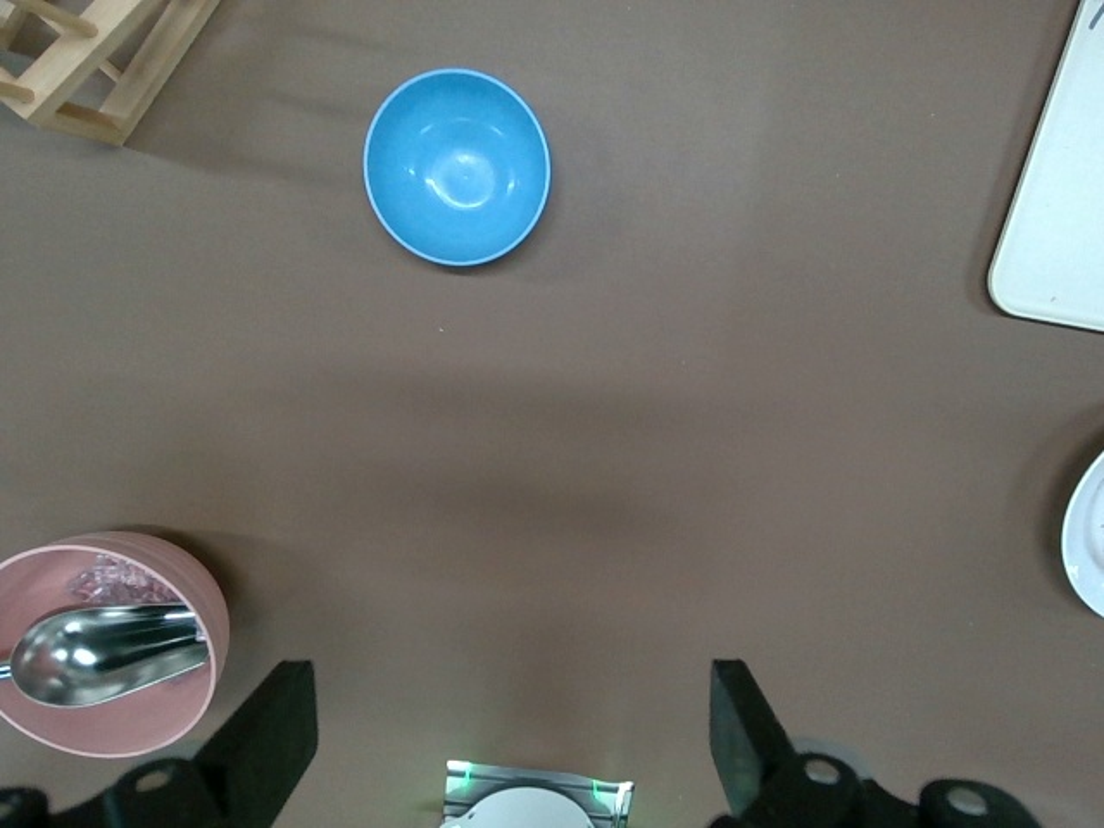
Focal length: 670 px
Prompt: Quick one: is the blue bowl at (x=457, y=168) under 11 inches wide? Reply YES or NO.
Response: YES.

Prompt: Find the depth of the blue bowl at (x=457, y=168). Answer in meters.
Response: 0.514 meters.

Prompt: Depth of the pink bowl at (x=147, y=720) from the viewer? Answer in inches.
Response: 22.6 inches.

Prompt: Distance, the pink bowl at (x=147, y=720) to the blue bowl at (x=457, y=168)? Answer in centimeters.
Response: 53.7 centimeters.

